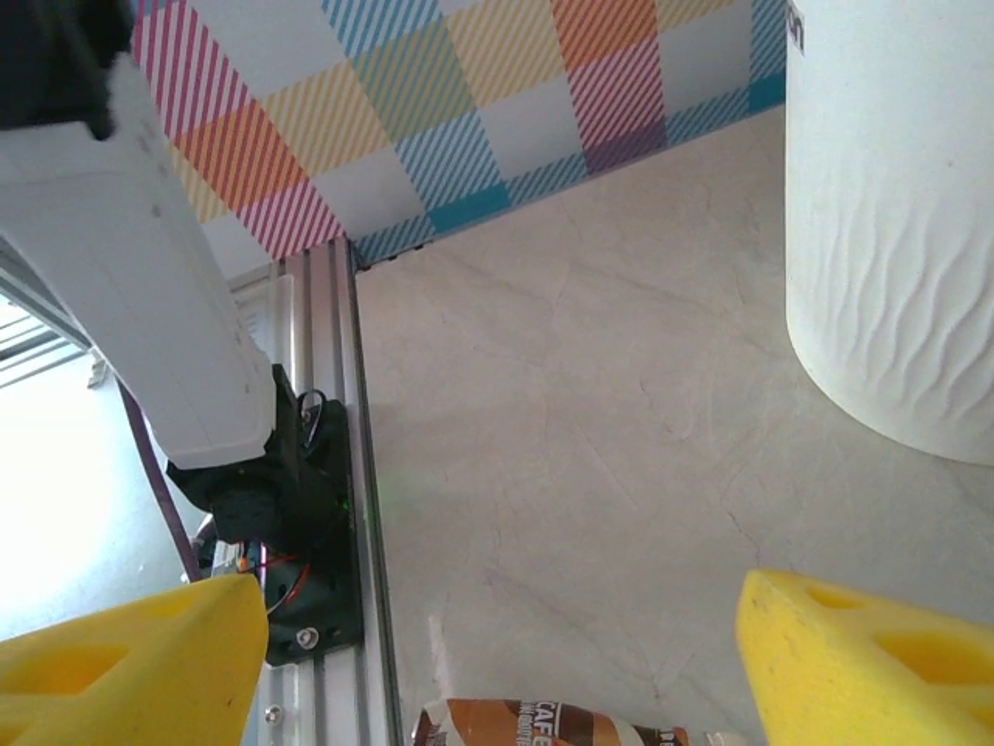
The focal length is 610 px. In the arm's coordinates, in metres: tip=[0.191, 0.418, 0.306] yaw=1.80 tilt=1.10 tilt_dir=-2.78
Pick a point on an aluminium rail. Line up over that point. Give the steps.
Aluminium rail: pixel (368, 563)
Where the gripper would land: below the image
Offset right in the image ≈ -0.171 m
Offset up in the image ≈ 0.119 m
Image right, in the arm's axes = (cos(yaw), sin(yaw)) = (cos(1.80), sin(1.80)) = (-0.227, 0.974)
Image up, in the arm's axes = (-sin(yaw), cos(yaw)) = (-0.974, -0.227)
Move = offset right × image right + offset up × image up = -0.171 × (-0.227, 0.974) + 0.119 × (-0.974, -0.227) = (-0.077, -0.194) m
Target = tip + move = (0.191, 0.418) + (-0.077, -0.194) = (0.114, 0.224) m
Length of the move = √((-0.077)² + (-0.194)²) = 0.209 m
Already lined up (within 0.02 m)? 0.209 ≥ 0.02, so no
